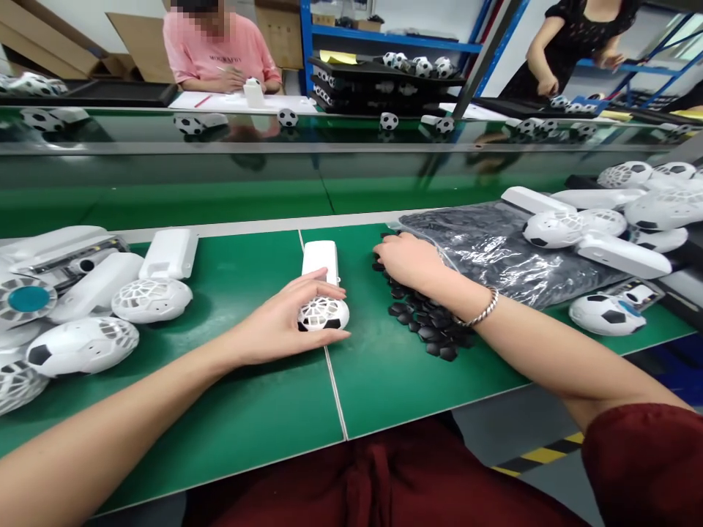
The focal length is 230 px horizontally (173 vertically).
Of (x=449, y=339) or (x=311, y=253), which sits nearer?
(x=449, y=339)

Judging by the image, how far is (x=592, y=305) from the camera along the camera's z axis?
273 mm

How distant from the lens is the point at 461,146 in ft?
9.114

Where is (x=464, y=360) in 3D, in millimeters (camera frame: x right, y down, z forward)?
(130, 148, 262)

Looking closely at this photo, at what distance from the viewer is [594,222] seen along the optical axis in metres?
0.294

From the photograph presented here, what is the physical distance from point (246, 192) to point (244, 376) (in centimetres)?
140.4

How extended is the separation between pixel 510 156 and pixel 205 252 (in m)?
2.416

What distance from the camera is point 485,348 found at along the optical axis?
0.273 metres

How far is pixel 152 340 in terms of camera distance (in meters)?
0.257

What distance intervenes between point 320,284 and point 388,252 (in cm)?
9.8

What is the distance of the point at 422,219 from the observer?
1.208ft

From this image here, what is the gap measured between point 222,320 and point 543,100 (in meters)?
2.266

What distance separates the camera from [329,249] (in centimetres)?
32.4

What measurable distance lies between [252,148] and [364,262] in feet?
4.483

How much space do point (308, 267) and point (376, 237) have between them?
0.462ft

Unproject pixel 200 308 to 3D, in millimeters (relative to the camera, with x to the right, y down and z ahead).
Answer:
(-186, 74, 289)

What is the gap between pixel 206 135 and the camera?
2.229 feet

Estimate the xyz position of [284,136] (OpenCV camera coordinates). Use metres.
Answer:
(-0.236, -0.596, 0.799)

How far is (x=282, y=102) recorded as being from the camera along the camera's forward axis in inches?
35.90
